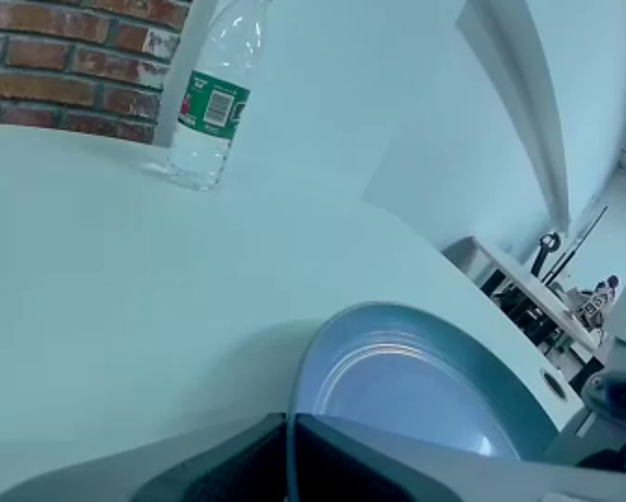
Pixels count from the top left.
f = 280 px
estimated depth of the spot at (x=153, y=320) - 5.4 inches
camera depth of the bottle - 9.7 inches
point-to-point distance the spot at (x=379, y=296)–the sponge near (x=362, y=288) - not in the image
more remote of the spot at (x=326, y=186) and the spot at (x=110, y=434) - the spot at (x=326, y=186)
